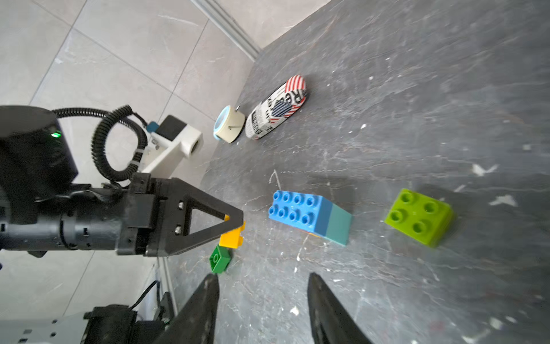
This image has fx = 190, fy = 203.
Input: If the lime square brick near (421, 216) switched sides relative to the gripper, would it end up on the camera's left?
Output: yes
Input: As seen from the camera, a string stretched from the lime square brick near (421, 216) to the gripper would run in which direction, right or left?
Output: left
